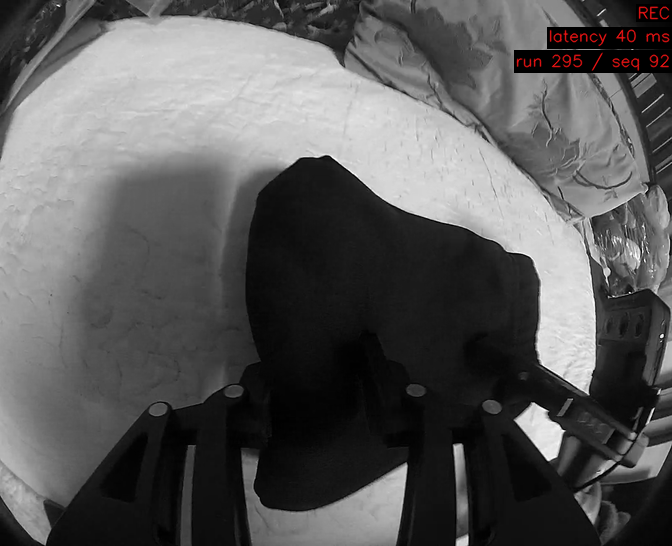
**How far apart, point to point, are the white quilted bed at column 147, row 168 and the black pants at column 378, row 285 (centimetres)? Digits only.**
15.7

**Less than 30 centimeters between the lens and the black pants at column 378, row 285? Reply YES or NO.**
YES

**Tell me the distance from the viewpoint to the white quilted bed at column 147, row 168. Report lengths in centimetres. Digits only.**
12.3

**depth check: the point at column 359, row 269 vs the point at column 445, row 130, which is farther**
point at column 445, row 130

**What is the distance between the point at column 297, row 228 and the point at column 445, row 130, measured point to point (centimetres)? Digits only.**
25.7

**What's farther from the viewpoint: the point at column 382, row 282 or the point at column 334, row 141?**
point at column 334, row 141

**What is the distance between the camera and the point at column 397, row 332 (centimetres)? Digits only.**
13.2

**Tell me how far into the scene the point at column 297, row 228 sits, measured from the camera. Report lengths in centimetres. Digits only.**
12.1

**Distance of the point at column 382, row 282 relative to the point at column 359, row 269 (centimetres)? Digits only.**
1.6

